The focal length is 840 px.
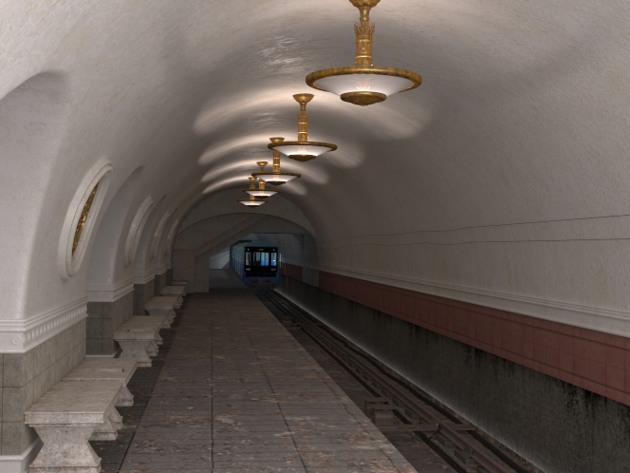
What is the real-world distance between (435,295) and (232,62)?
801 centimetres

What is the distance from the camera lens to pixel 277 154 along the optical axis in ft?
55.4

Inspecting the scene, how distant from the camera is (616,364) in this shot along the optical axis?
8.67 meters

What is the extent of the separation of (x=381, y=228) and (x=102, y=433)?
40.6 ft

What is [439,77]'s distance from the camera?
31.1 ft

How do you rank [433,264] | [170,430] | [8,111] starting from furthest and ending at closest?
[433,264]
[170,430]
[8,111]

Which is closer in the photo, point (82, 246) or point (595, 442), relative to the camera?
point (82, 246)

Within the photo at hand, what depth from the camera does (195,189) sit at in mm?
23016

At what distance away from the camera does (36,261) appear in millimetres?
6700

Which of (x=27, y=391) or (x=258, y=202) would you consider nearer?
(x=27, y=391)

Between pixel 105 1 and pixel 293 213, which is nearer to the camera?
pixel 105 1

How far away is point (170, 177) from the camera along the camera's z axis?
15.1 meters

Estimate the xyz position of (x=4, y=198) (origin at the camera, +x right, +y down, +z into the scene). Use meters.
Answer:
(-2.33, -0.28, 6.28)

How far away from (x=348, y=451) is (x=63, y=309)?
3.06 metres

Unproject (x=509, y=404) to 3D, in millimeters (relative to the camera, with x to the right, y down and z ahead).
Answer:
(2770, 2380, 11963)

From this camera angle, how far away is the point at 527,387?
11339mm

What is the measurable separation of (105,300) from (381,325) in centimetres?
985

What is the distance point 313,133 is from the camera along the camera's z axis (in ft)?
51.8

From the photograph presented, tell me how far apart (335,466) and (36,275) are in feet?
9.54

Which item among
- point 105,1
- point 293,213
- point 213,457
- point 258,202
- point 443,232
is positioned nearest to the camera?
point 105,1

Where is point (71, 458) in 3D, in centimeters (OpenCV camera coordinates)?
(-191, 174, 659)

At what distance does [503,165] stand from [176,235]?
2167 cm

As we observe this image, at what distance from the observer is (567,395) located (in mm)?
10051
